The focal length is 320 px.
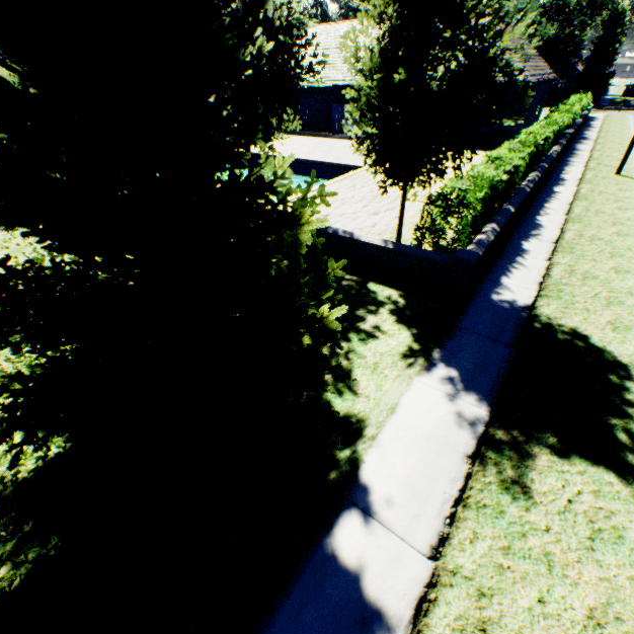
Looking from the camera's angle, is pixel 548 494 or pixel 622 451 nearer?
pixel 548 494

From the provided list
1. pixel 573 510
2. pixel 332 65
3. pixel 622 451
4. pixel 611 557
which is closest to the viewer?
pixel 611 557

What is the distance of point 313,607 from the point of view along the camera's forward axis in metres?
3.08

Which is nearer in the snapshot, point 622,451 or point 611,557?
point 611,557

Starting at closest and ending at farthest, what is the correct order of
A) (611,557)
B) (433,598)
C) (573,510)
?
(433,598) < (611,557) < (573,510)

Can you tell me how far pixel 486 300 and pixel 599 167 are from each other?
15232 millimetres

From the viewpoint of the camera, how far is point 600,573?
3.21 meters

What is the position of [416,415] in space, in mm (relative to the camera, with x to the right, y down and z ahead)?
(1465, 1449, 4753)

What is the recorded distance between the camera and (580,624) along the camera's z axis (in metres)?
2.92

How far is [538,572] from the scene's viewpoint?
10.6 ft

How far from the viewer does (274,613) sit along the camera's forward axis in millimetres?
3059

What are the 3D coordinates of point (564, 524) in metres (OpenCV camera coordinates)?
(2.73, 2.28, 3.56)

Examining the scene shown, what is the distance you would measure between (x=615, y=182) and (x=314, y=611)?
18.7m

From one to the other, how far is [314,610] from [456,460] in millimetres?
2333

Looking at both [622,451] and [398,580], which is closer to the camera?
[398,580]

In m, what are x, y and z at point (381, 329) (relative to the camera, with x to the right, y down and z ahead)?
(1.30, 0.26, 6.53)

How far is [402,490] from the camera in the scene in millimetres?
3911

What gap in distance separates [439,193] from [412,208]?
4.48m

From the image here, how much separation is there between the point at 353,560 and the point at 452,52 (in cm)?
855

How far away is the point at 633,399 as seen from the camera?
4.85 meters

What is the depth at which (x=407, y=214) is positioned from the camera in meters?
11.8

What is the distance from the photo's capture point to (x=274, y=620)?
9.90 ft

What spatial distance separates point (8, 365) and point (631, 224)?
16601 mm
